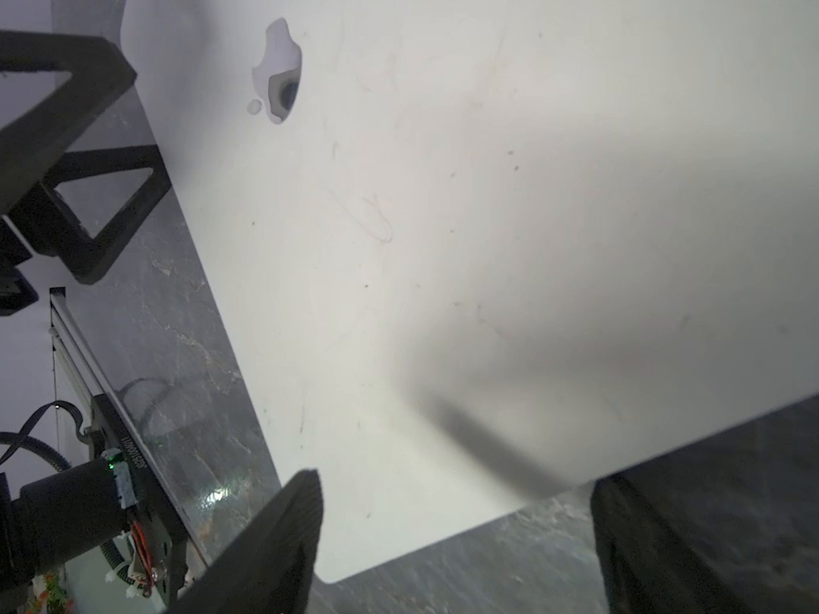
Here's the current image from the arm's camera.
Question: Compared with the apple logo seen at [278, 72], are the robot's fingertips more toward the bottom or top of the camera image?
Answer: bottom

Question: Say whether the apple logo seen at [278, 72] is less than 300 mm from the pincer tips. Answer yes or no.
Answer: yes

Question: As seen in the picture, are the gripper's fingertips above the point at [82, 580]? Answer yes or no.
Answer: yes

